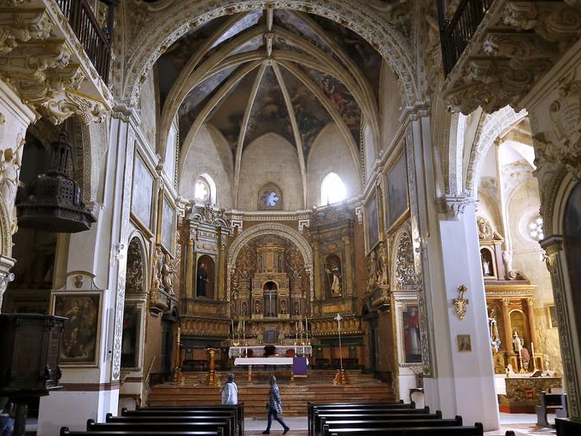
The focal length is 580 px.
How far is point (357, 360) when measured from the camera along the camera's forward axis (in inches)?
990

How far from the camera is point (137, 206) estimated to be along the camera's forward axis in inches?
691

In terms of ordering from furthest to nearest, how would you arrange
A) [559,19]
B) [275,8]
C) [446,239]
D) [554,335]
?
[554,335] → [275,8] → [446,239] → [559,19]

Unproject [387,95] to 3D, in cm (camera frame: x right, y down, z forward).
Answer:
(326, -415, 1949)

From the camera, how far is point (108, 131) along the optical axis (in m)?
15.0

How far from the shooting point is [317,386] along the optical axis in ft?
68.3

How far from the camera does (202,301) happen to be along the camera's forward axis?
86.7 feet

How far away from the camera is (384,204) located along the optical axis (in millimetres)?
20634

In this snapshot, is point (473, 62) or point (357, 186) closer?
point (473, 62)

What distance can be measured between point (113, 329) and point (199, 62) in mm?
10526

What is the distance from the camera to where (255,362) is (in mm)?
22447

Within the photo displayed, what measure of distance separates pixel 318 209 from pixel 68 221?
57.1 ft

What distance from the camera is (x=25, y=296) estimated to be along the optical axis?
62.8 feet

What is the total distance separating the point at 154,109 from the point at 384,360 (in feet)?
40.1

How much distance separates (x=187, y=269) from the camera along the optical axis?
85.2ft

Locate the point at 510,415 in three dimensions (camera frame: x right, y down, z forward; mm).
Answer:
(6912, 6206, 18817)

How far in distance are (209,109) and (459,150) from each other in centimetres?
1328

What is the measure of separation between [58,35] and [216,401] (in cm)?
1507

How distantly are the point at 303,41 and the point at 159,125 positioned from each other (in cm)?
612

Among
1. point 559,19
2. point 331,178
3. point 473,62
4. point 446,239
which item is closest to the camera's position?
point 559,19

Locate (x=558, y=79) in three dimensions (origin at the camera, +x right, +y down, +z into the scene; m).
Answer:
(3.43, -1.79, 7.46)

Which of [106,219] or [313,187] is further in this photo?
[313,187]

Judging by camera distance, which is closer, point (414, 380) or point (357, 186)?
point (414, 380)
